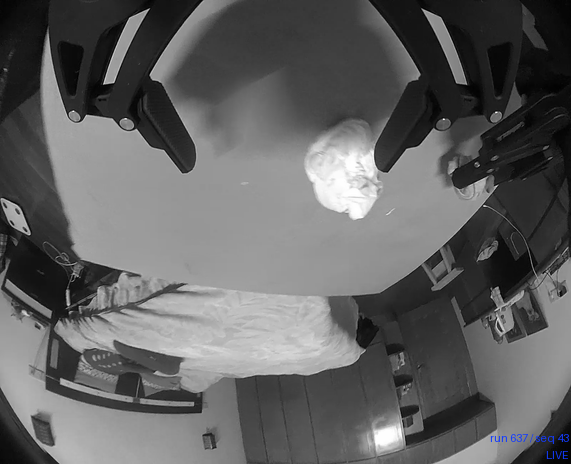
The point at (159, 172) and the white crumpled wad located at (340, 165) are 14.2 centimetres apart.
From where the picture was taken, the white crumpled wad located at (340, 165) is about 14.0 centimetres away.
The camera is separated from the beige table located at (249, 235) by 22.9 centimetres.
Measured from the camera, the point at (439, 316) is 256.0 centimetres away.
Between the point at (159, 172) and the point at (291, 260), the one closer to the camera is the point at (159, 172).
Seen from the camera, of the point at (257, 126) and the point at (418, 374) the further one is the point at (418, 374).
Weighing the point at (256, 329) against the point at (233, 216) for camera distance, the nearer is the point at (233, 216).
